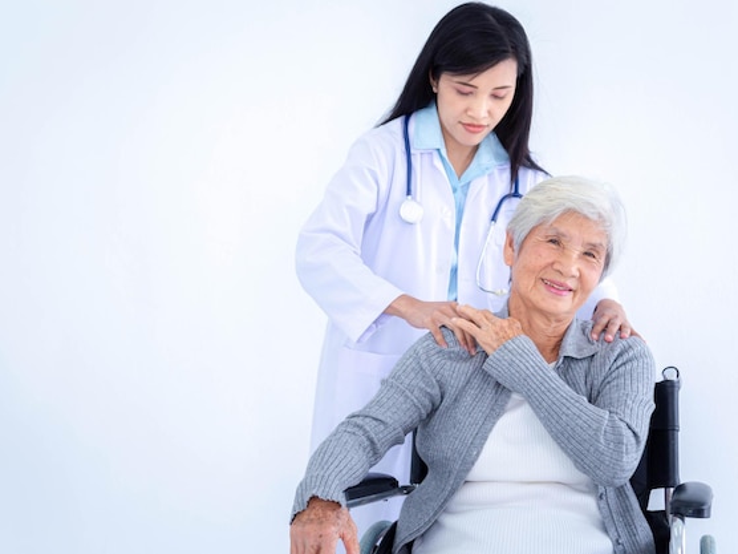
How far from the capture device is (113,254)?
10.2ft

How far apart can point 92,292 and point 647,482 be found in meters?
1.80

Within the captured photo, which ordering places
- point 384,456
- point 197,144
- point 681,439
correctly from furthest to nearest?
point 197,144
point 681,439
point 384,456

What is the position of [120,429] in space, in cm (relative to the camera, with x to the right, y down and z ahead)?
(-72, 44, 314)

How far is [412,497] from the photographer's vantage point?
189 cm

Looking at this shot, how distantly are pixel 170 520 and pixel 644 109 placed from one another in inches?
68.2

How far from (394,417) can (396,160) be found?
62 cm

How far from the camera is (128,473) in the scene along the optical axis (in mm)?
3153

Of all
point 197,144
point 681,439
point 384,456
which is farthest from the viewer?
point 197,144

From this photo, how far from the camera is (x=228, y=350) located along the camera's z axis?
3082 mm

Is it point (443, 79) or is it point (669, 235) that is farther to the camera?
point (669, 235)

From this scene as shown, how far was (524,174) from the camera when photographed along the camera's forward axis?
2256mm

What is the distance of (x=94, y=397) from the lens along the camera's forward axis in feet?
10.3

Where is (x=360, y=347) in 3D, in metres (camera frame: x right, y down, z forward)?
(-0.02, 0.14, 2.18)

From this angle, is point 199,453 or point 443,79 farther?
point 199,453

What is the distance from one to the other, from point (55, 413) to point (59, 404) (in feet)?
0.10

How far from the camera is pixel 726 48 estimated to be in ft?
8.47

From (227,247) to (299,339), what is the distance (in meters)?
0.33

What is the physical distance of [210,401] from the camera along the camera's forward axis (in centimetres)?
310

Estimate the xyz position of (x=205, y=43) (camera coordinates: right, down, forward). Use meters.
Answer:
(-0.46, -0.65, 3.05)

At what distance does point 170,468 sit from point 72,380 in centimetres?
38

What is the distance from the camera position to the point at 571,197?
1840 mm

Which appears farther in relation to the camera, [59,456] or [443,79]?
[59,456]
